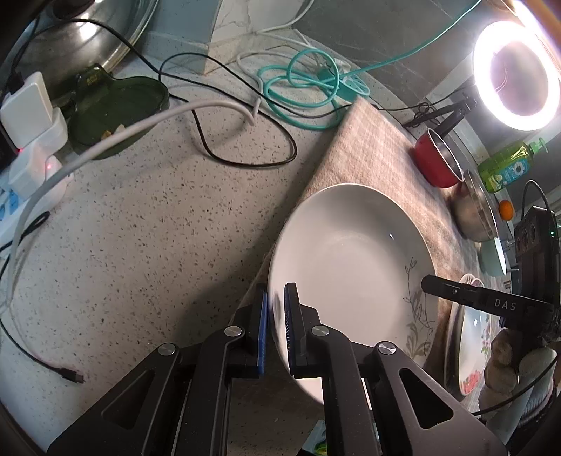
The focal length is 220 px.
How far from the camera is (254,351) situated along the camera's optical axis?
7.2 cm

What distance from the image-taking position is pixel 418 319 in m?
0.173

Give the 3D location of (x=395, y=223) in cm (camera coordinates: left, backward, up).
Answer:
(-11.7, -19.1, 0.9)

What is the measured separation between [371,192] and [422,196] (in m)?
0.167

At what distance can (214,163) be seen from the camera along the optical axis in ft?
0.656

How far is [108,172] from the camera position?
0.156 metres

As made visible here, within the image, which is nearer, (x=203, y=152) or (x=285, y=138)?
(x=203, y=152)

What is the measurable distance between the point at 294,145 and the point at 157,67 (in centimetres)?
24.8

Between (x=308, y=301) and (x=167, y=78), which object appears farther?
(x=167, y=78)

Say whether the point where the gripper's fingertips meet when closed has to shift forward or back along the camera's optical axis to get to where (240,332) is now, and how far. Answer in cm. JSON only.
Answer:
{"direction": "back", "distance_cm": 5.2}

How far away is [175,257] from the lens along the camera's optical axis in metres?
0.159

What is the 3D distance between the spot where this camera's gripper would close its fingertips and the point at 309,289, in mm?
35

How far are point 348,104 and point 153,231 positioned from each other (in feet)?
1.282

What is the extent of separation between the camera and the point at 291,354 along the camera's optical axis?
0.074 meters

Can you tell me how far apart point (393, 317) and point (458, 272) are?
20.2 centimetres

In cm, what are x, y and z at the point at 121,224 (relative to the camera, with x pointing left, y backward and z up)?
(13.2, -14.9, 0.8)

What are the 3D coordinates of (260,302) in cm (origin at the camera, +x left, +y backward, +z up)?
(0.8, -10.2, -3.4)

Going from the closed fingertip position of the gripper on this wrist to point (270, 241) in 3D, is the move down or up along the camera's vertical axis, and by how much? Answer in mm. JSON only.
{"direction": "up", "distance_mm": 28}

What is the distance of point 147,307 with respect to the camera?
0.137 metres

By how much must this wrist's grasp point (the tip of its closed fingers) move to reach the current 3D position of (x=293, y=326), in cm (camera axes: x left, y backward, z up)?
(-0.7, 4.6, -0.4)

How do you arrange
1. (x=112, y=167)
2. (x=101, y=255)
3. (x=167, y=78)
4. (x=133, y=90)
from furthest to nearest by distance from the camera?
(x=167, y=78) → (x=133, y=90) → (x=112, y=167) → (x=101, y=255)

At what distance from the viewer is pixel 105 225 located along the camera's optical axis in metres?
0.143

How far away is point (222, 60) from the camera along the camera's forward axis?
250 mm

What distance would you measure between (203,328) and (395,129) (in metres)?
0.416

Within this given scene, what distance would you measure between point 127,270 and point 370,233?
0.217 meters

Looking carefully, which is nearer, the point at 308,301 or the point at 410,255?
the point at 308,301

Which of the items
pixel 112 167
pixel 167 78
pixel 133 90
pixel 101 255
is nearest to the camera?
pixel 101 255
